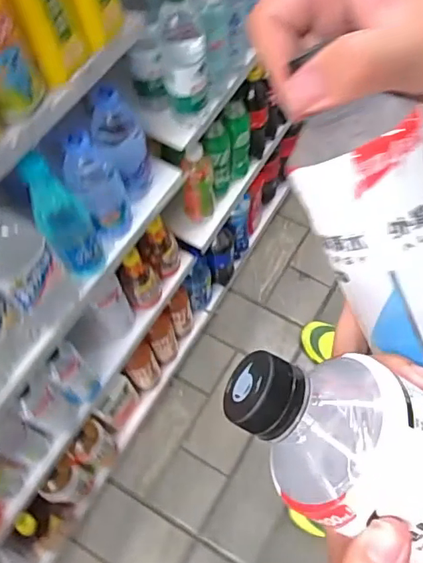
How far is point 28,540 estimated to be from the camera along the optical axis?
1.035 meters

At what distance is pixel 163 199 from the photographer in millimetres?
851

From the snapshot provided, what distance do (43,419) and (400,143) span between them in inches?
32.43

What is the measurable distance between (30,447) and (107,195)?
47.2 cm

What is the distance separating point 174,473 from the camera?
1308mm

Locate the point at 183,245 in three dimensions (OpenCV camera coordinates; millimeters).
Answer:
(-57, -76, 1087)

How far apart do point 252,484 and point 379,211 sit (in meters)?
1.204

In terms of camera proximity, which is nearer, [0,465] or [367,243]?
[367,243]

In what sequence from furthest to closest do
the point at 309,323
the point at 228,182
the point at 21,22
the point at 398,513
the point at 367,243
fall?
1. the point at 309,323
2. the point at 228,182
3. the point at 21,22
4. the point at 367,243
5. the point at 398,513

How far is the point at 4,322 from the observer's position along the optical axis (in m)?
0.642

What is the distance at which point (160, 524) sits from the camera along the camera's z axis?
1.260 metres

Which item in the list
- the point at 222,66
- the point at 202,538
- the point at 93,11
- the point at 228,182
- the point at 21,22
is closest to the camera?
the point at 21,22

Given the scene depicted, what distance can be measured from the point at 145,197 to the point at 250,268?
30.49 inches

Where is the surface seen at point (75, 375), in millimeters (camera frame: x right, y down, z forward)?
(-228, 159, 887)

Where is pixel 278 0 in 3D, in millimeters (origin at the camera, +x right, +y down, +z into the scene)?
(30, -125, 226)

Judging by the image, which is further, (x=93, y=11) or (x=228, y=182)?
(x=228, y=182)

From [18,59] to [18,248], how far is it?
0.693ft

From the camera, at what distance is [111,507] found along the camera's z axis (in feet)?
4.176

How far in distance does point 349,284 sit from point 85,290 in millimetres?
569

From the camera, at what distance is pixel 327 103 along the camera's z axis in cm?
20.6

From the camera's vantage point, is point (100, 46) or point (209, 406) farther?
point (209, 406)

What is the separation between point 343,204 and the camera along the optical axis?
21.9cm

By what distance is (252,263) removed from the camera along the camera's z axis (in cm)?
157.0
